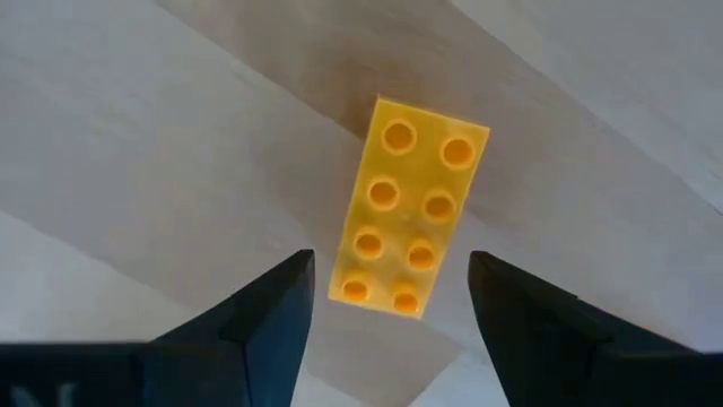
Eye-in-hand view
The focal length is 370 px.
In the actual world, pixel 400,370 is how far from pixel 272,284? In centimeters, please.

Somewhere around 10 centimeters.

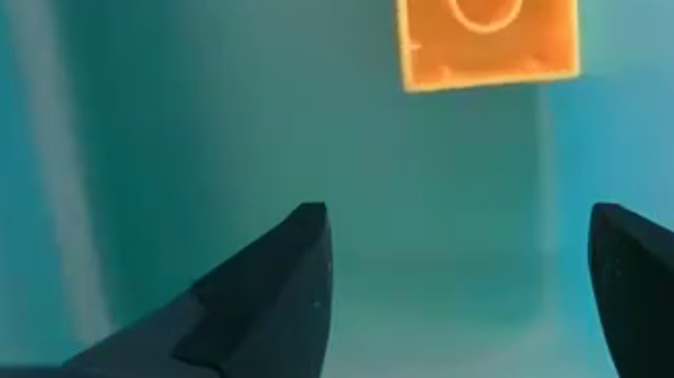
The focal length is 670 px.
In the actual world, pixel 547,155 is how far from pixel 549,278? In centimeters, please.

Somewhere around 3 centimeters.

